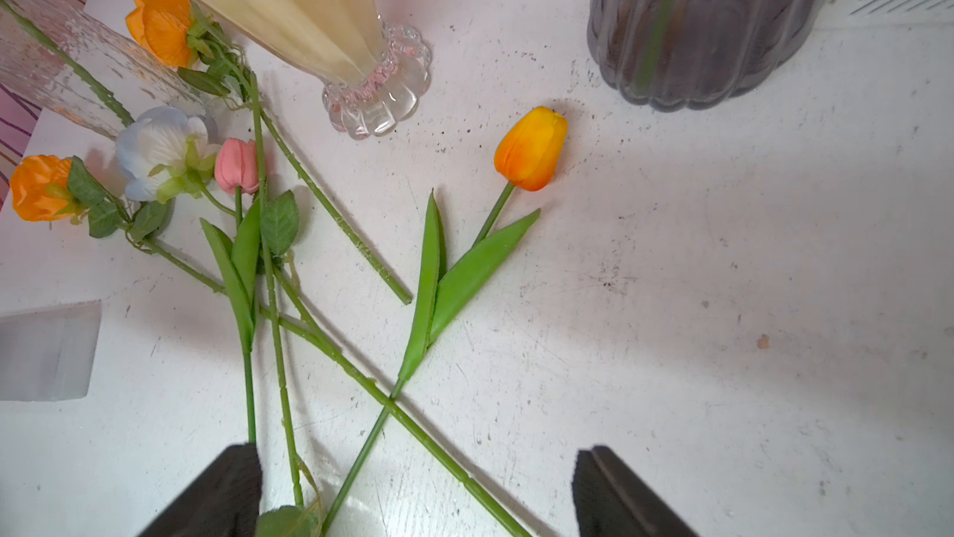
Do the fingers need to come up or go down in the wrist cam's view to aim at the orange tulip @ 528,151?
A: down
B: up
B
Project the fingertip-to-white flower vector onto the approach axis: how long is it?
A: 25.5 cm
B: 15.8 cm
A
Tell me whether the jaws would still fall short of the pink tulip @ 237,174 once pushed 45 cm along their axis.
A: No
B: Yes
A
what is distance of the orange tulip @ 528,151 to the camera
A: 12.9 cm
B: 22.6 cm
C: 68.9 cm
D: 39.4 cm
B
